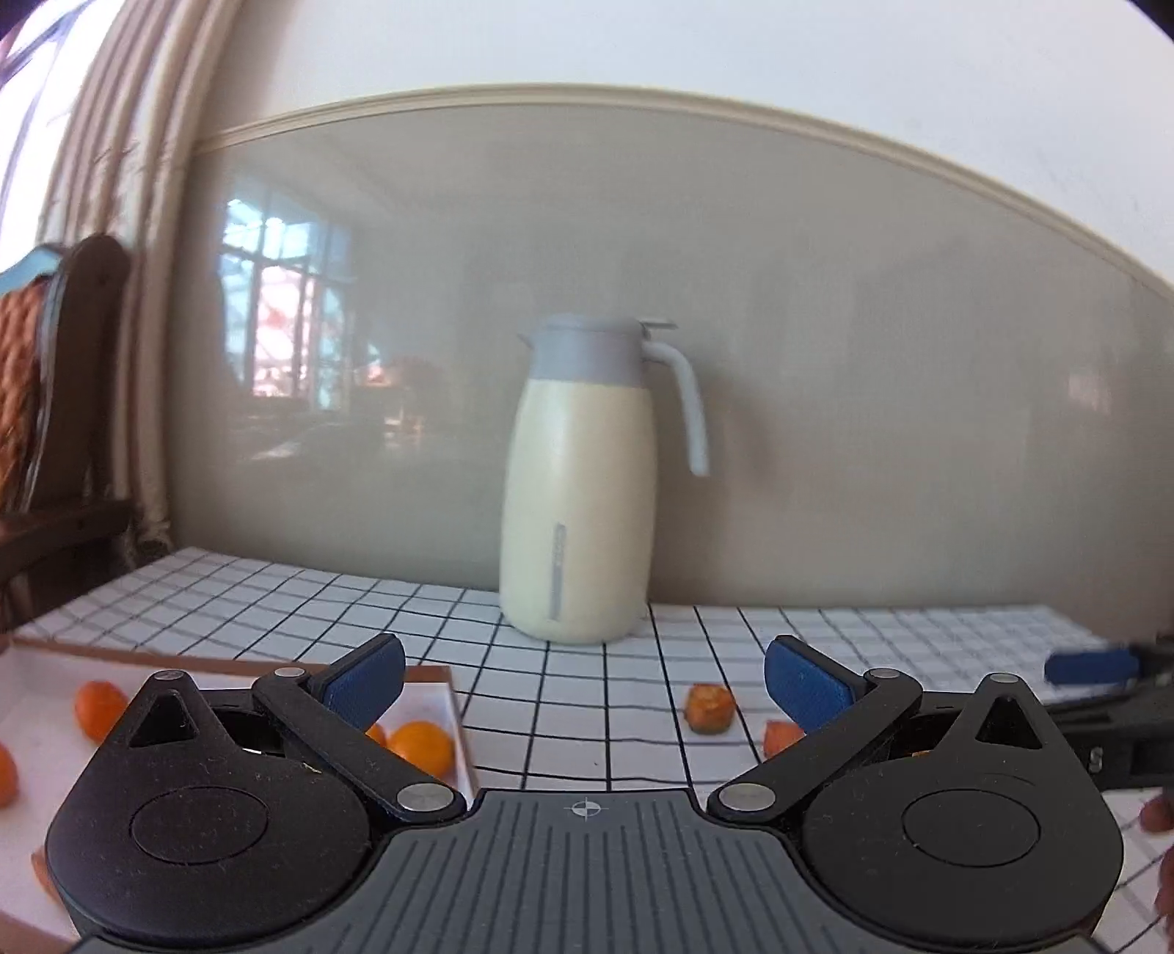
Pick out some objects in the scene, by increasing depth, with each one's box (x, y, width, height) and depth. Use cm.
- orange ball: [387, 721, 68, 58], 26.4 cm
- small brown cube: [764, 721, 40, 37], 30.5 cm
- small brown cube: [685, 684, 51, 51], 34.3 cm
- cream thermos jug: [500, 315, 209, 329], 44.2 cm

